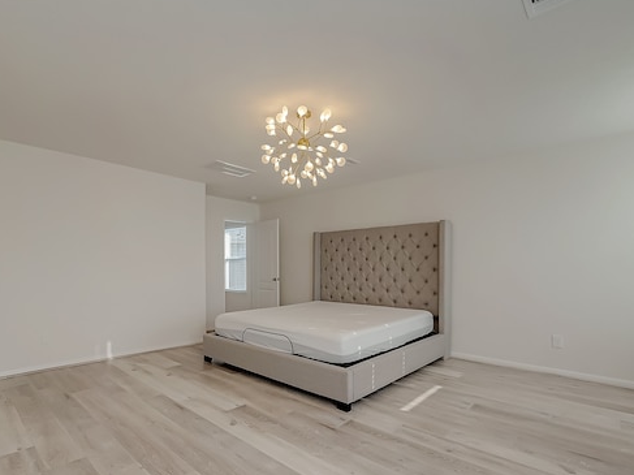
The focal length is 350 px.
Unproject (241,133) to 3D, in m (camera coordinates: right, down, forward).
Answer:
(-0.70, -0.95, 3.17)

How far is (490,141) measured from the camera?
3.60 m

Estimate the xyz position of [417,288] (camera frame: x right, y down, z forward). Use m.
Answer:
(1.22, 0.64, 4.45)

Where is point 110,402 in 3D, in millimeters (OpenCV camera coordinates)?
(-1697, 1353, 2678)

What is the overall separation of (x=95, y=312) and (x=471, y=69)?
4295 mm

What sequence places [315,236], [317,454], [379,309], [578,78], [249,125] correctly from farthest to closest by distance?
[315,236] → [379,309] → [249,125] → [578,78] → [317,454]

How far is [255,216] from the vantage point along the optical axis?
6.67 meters

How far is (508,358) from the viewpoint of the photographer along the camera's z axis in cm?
396

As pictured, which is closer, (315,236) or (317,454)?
(317,454)

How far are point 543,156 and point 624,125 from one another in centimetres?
65

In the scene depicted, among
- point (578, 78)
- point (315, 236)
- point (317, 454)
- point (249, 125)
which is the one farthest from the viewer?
point (315, 236)

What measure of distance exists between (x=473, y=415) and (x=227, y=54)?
2.99m

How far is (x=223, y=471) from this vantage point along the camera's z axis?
72.6 inches

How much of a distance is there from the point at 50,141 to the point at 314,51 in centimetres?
294

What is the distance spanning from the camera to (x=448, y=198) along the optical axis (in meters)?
4.44

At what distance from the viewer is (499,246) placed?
407 centimetres

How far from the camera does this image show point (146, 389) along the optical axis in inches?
117

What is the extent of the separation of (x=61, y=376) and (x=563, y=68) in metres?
4.80

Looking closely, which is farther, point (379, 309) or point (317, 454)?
point (379, 309)

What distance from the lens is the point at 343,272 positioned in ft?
17.0

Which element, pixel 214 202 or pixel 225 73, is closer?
pixel 225 73

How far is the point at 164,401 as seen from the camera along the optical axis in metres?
2.75

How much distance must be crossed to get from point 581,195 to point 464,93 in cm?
196
